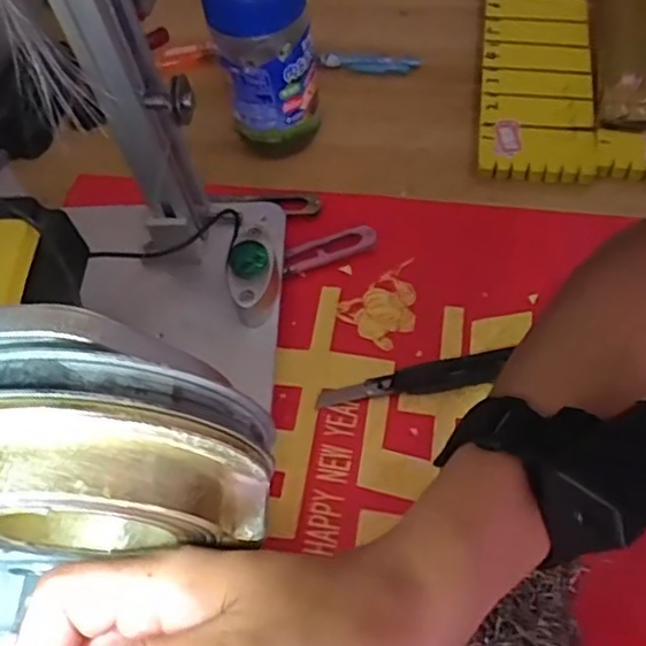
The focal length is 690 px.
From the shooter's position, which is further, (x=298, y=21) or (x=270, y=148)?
(x=270, y=148)

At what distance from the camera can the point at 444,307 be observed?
436 mm

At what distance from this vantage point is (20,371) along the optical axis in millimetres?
204

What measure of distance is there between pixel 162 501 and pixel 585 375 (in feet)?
0.62

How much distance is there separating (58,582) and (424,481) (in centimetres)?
20.8

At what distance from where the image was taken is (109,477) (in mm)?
202

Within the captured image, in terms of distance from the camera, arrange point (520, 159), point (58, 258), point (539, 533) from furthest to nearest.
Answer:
point (520, 159) > point (58, 258) > point (539, 533)

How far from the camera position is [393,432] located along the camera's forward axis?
40.0cm

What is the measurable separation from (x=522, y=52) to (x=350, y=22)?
0.482 feet

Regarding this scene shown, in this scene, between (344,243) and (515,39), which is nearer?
(344,243)

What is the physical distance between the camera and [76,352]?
0.20 metres

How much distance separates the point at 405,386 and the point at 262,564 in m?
0.19

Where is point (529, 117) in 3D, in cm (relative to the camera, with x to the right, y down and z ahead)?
(15.1, -15.0, 49.2)

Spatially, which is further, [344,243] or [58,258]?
[344,243]

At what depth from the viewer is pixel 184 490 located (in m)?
0.21

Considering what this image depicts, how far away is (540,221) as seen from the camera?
1.518ft

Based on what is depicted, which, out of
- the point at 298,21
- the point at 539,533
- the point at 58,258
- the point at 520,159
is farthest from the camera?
the point at 520,159

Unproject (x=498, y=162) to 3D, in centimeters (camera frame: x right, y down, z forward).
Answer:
(12.4, -11.4, 47.8)

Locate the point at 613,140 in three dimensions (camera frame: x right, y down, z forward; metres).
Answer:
(0.204, -0.128, 0.472)

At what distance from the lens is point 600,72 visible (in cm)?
50.2

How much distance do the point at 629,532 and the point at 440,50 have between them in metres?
0.44

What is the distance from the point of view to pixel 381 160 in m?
0.50

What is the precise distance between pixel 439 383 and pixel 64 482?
25.4 cm
